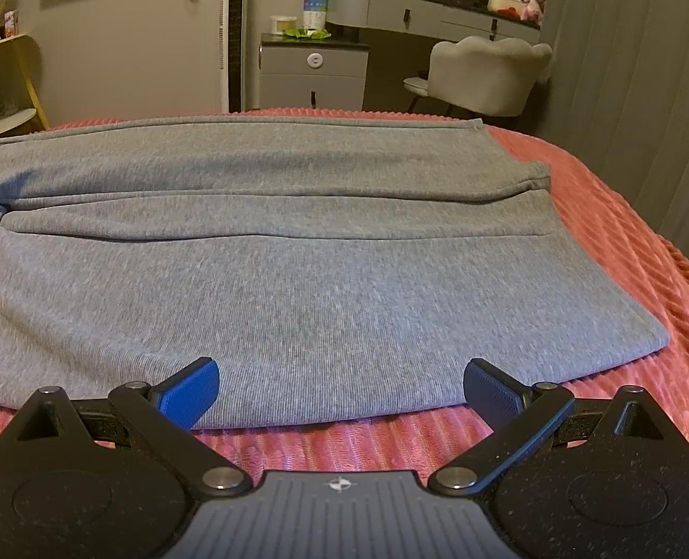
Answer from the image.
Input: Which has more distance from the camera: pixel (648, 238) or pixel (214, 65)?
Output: pixel (214, 65)
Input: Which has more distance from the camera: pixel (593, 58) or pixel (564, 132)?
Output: pixel (564, 132)
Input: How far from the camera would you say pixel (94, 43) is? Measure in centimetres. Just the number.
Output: 147
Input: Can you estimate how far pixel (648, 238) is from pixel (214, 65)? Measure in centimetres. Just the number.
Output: 201
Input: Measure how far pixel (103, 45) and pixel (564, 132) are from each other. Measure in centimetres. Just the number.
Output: 231
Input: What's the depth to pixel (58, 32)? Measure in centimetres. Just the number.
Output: 135
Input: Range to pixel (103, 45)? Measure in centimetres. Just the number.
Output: 150
